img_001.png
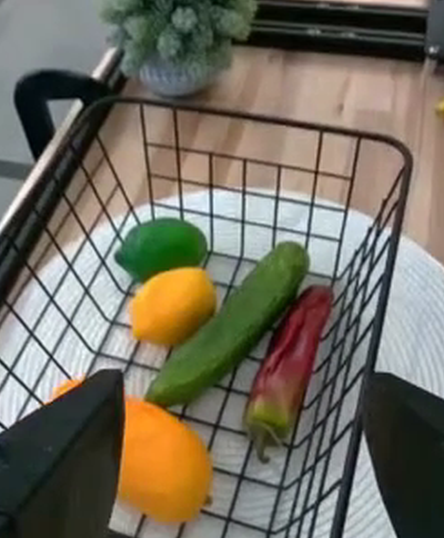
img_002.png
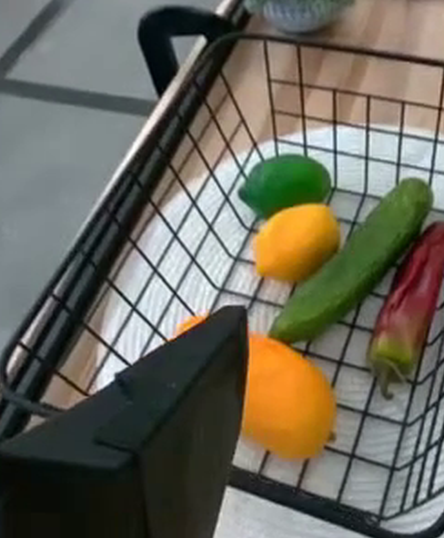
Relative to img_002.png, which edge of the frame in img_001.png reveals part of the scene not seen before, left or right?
right
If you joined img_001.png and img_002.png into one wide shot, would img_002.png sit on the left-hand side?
yes
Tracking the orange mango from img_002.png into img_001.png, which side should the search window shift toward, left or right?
left
